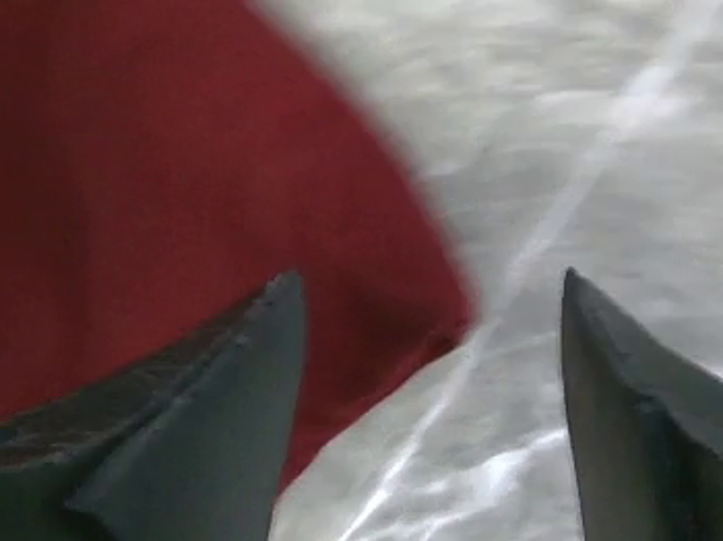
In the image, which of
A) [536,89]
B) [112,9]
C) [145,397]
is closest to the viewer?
[145,397]

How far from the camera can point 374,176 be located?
0.22m

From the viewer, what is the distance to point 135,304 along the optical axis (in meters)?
0.21

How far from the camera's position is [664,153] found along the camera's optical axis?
0.735 feet

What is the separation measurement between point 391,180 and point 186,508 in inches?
5.43

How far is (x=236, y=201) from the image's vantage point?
21.3 cm

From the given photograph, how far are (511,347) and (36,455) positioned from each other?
0.17 m

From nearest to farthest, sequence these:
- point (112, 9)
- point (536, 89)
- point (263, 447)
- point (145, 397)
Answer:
point (145, 397)
point (263, 447)
point (112, 9)
point (536, 89)

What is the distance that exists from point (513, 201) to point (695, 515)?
0.541 feet

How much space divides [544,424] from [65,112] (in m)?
0.15

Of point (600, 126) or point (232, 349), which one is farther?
point (600, 126)

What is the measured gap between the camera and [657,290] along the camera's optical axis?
23.2 centimetres

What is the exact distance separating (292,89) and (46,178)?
2.47 inches

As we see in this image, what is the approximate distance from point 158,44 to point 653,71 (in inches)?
5.25

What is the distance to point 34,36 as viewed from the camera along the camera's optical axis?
0.642 ft

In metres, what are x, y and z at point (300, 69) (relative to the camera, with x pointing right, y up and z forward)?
(-0.016, 0.052, 0.209)

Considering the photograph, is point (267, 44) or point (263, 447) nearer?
point (263, 447)

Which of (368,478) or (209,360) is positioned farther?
(368,478)

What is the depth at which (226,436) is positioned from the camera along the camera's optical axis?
0.10 meters

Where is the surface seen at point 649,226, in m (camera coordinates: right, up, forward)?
(0.084, 0.013, 0.228)

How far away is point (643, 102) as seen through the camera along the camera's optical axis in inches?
8.68

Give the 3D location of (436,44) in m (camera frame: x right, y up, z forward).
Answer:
(0.020, 0.061, 0.213)

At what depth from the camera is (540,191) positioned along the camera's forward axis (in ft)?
0.73
